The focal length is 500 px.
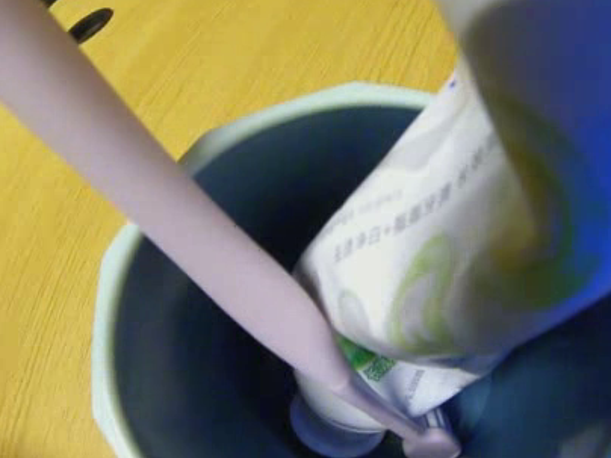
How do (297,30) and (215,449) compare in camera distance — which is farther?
(297,30)

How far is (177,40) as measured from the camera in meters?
0.292

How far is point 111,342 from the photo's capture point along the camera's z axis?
0.066 meters

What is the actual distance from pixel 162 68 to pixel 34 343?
19.3 cm

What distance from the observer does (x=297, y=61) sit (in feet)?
0.798

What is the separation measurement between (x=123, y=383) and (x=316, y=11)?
0.866 ft

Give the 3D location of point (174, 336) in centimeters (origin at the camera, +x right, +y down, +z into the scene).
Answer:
(-2.4, 2.1, 8.2)

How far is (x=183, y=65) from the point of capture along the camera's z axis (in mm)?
274

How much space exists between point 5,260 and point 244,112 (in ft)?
0.560

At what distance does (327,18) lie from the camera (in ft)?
0.839

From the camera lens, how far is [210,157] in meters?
0.075

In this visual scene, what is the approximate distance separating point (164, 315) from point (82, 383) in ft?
0.494

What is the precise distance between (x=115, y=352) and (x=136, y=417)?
0.037 feet

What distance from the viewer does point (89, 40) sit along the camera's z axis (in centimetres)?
34.3

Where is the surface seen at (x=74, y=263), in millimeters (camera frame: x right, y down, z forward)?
(-117, 17, 224)

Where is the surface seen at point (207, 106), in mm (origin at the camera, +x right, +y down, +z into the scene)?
(-53, -74, 247)

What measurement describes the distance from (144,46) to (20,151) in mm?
118

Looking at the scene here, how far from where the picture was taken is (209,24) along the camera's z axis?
290 mm

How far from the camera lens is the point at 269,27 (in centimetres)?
26.7

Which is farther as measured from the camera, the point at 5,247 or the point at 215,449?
the point at 5,247
